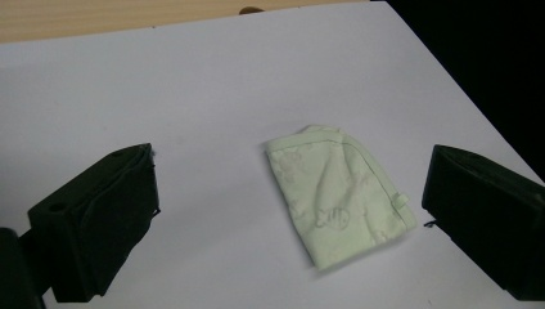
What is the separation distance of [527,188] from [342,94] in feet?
0.958

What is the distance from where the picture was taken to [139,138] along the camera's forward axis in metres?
0.244

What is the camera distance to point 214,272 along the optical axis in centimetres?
21.5

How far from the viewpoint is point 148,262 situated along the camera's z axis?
0.671 ft

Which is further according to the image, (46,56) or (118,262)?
(46,56)

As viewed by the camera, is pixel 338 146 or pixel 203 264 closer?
pixel 203 264

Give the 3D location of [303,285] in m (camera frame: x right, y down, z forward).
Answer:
(0.026, 0.108, 0.231)

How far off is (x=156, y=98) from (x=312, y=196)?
174 millimetres

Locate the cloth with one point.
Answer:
[337,193]

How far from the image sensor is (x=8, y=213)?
193mm

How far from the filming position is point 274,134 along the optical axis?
11.36 inches

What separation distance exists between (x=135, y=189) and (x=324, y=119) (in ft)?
0.872

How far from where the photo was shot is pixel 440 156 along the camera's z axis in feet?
0.273

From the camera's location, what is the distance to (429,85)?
0.412 m

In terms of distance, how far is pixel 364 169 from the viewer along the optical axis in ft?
0.901

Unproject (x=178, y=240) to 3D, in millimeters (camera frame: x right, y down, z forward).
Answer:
(-74, 67, 217)

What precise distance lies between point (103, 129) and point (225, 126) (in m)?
0.106

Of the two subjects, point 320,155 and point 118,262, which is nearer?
point 118,262
